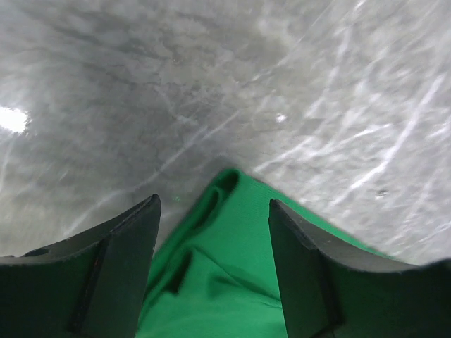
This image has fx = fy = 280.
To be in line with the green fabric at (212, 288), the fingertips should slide 0.004 m to the left.
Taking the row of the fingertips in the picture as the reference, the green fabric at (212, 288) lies below it.
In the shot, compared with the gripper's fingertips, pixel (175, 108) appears higher.
